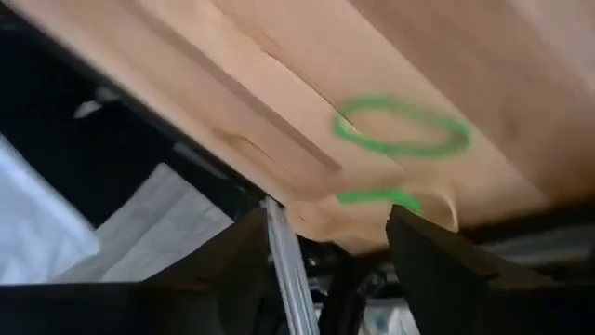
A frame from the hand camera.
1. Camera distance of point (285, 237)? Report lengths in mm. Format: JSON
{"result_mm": 282}
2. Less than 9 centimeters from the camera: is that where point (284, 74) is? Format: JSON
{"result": false}
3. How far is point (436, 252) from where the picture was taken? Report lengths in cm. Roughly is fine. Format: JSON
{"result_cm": 7}
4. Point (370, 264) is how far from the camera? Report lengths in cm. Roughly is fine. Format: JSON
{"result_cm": 27}
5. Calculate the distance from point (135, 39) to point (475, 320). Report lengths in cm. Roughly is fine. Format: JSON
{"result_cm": 24}
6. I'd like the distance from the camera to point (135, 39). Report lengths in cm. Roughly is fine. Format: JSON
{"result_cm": 21}
